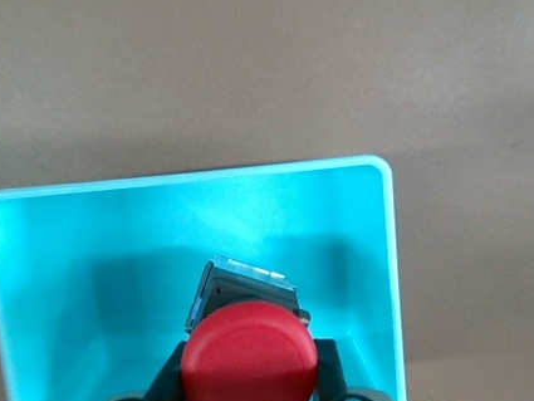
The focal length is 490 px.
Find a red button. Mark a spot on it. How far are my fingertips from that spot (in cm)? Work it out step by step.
Where the fingertips would meet: pixel (256, 368), depth ~ 16.4 cm
Red button: pixel (250, 357), depth ~ 13.1 cm
Forward = object depth - fingertip depth = 13.1 - 16.4 = -3.3 cm
Right of the fingertips ~ 0.1 cm
Down from the fingertips ~ -1.5 cm
Total distance = sqrt(forward**2 + right**2 + down**2) = sqrt((-3.3)**2 + 0.1**2 + (-1.5)**2) = 3.6 cm
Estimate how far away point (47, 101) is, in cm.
22.6
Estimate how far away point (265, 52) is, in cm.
22.9
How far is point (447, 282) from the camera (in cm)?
24.8
